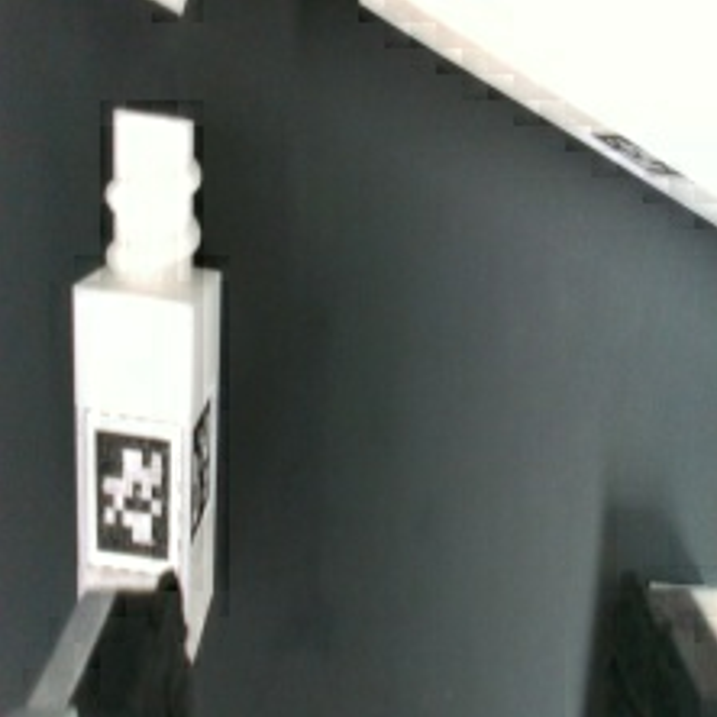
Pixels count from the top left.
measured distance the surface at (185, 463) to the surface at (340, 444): 2.0 inches.
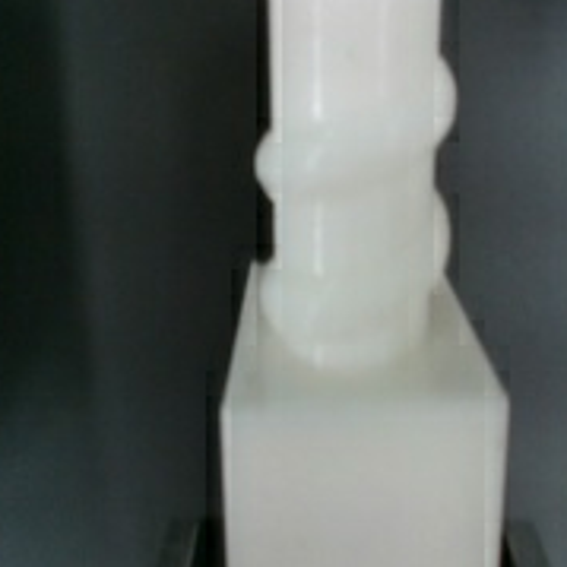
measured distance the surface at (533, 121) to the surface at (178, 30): 2.3 inches.
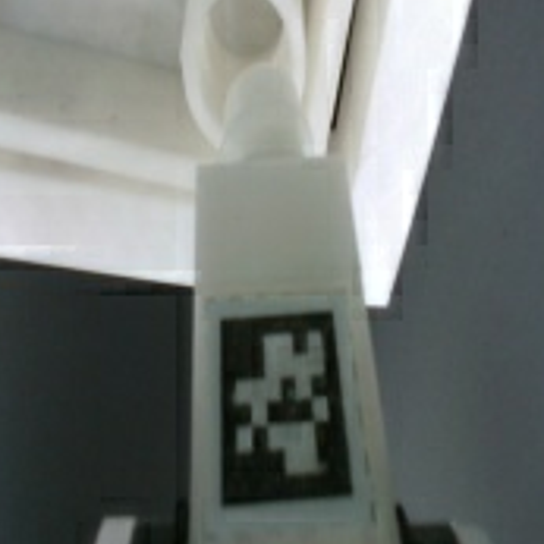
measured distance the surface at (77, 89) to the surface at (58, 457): 5.6 inches.
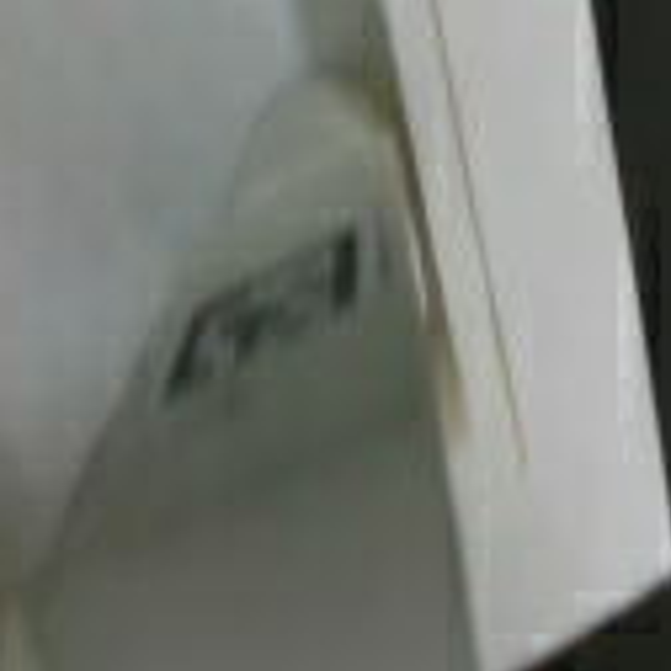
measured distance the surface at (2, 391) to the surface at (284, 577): 4.2 inches.
